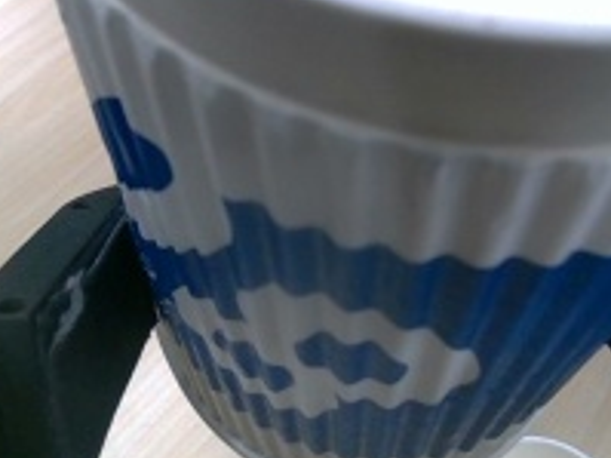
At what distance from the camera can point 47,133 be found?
42.3cm

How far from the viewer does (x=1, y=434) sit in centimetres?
7.0

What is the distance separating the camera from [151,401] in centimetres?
35.8

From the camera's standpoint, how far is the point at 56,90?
1.437 ft

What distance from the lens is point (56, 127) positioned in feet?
1.399

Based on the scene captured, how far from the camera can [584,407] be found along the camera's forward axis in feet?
1.245

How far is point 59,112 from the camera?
43.1cm

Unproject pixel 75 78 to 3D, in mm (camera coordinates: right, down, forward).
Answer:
(-155, -102, 444)

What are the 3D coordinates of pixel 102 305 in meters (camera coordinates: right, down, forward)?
(-0.024, 0.009, 0.080)

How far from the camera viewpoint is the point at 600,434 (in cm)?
37.3
